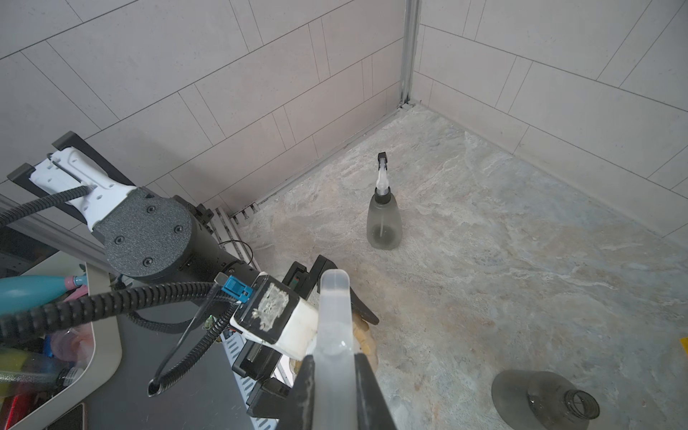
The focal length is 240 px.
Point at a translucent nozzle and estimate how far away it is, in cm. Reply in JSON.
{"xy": [335, 415], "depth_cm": 6.5}
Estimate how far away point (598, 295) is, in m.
0.459
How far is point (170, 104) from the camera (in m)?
0.508
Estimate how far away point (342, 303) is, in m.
0.102
